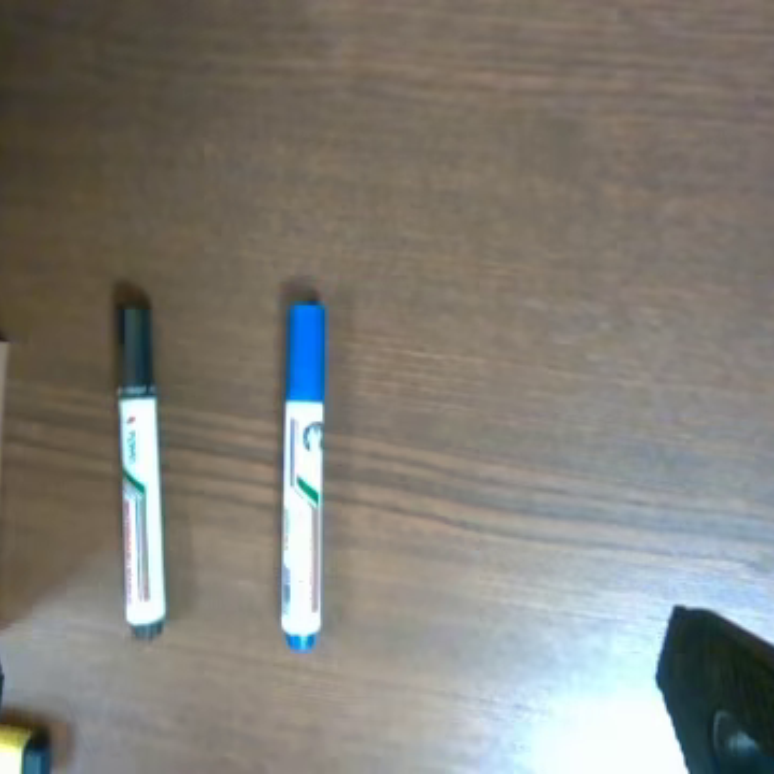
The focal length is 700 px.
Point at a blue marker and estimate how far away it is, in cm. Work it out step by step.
Location: (302, 566)
Opposite edges: (300, 650), (306, 304)
Size in pixels = sqrt((306 - 300)^2 + (650 - 304)^2) = 346 px
True size: about 14.0 cm
Distance from the camera = focal length * true size / size in pixels = 700 * 14.0 / 346 = 28.3 cm
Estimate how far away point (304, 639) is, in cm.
28.3
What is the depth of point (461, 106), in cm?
27.7
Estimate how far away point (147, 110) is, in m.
0.292
